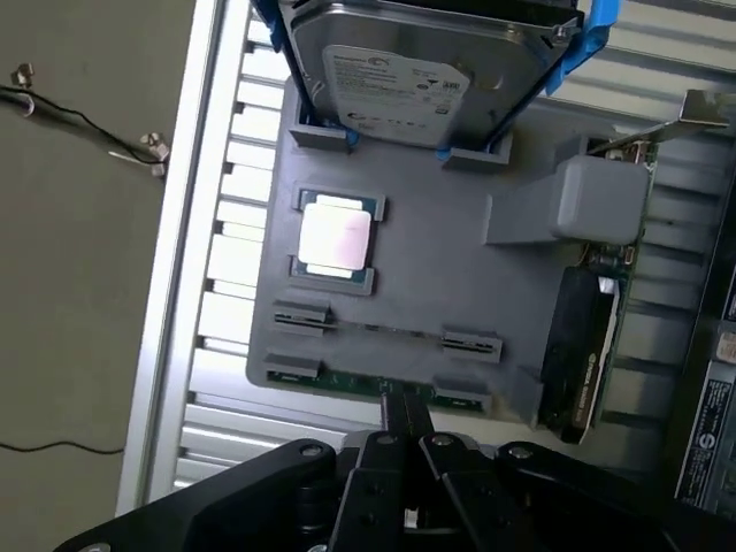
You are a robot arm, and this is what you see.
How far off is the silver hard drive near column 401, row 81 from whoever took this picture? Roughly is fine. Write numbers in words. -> Nineteen centimetres
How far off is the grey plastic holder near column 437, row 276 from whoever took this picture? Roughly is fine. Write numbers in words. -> Thirty centimetres
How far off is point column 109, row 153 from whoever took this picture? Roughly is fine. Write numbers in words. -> One hundred fifteen centimetres
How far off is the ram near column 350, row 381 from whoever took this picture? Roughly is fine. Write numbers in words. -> Twenty-nine centimetres
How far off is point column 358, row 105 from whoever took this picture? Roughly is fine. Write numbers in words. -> Twenty-three centimetres
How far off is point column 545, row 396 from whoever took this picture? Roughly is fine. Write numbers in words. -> Twenty-seven centimetres
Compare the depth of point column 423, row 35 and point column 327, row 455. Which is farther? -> Point column 423, row 35
